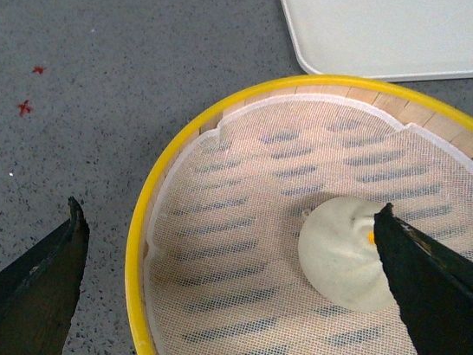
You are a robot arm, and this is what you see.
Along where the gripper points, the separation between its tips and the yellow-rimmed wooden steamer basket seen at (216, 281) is 52 mm.
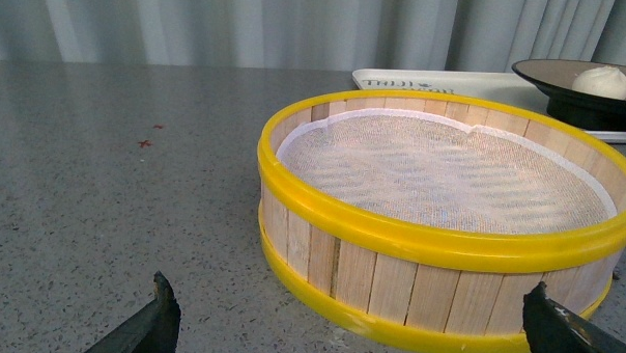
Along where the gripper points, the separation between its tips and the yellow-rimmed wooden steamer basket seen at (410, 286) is 64 mm.
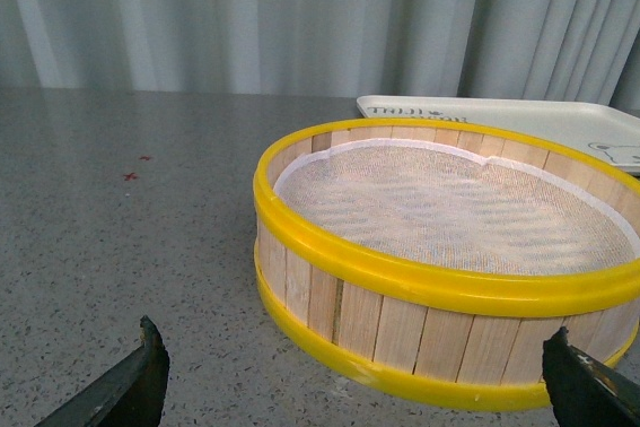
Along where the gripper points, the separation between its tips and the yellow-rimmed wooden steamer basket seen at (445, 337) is 61 mm.
